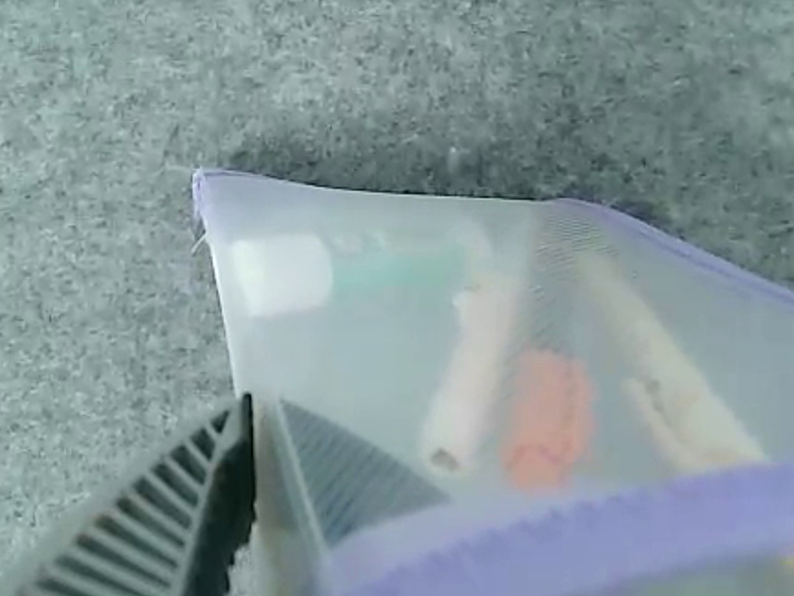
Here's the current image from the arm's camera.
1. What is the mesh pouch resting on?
The mesh pouch is resting on a grey, speckled surface.
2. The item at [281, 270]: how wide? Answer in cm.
Approximately 2.9 centimeters
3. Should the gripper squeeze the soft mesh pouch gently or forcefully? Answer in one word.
Gently
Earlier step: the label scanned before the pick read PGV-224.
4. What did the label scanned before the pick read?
The label read PGV-224.
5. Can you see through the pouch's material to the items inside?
Yes, you can.
